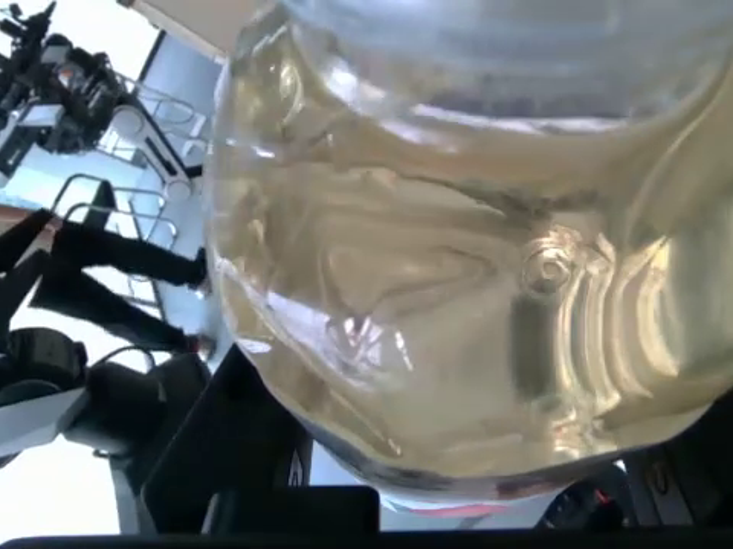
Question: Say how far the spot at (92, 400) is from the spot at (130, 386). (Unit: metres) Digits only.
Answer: 0.039

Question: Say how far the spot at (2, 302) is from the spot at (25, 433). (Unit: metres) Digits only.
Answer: 0.115

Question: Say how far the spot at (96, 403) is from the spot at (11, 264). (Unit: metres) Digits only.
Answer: 0.149

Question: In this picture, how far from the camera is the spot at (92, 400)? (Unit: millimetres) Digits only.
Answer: 486

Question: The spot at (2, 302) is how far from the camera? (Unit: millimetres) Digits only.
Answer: 438

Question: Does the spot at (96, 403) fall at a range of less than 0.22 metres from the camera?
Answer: no

